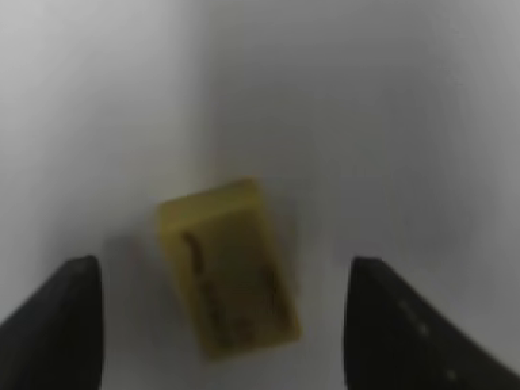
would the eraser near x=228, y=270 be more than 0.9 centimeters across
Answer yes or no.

yes

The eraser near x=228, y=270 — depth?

roughly 12.8 centimeters

